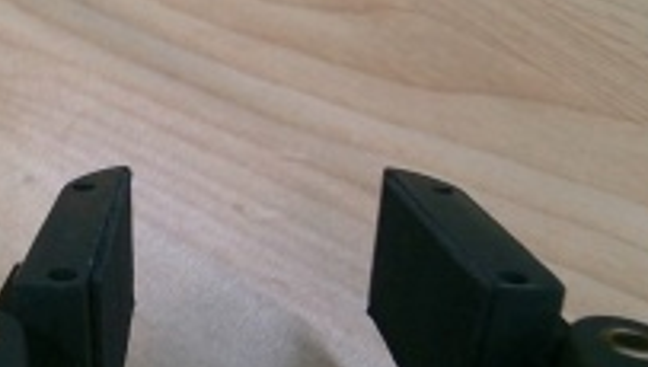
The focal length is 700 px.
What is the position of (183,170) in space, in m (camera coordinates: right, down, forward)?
(-0.028, -0.003, 0.133)

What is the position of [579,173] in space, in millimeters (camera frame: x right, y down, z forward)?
(51, -2, 155)

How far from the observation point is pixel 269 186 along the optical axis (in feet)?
0.445

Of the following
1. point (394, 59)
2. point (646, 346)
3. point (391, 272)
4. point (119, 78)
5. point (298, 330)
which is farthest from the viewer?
point (394, 59)

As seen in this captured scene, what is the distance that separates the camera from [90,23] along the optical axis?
0.148m

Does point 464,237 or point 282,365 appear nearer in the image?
point 464,237

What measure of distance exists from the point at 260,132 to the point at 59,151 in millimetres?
41

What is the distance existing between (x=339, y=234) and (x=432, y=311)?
0.163 ft

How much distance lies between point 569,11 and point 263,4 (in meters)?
0.076

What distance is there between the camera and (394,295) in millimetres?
96

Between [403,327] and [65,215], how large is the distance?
4.6 centimetres

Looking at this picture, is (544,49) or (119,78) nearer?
(119,78)

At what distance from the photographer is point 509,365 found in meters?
0.077

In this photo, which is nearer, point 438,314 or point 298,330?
point 438,314

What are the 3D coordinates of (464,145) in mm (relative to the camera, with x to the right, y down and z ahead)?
(28, -8, 152)

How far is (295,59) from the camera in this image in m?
0.156

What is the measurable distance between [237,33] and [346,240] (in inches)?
2.17

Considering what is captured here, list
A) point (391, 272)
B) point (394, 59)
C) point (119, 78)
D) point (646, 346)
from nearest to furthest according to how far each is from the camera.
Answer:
point (646, 346) < point (391, 272) < point (119, 78) < point (394, 59)

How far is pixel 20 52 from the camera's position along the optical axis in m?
0.140

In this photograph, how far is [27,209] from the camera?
0.121 meters

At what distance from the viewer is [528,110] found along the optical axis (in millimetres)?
162

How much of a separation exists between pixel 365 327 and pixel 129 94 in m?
0.066

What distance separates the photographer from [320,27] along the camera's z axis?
0.163 m
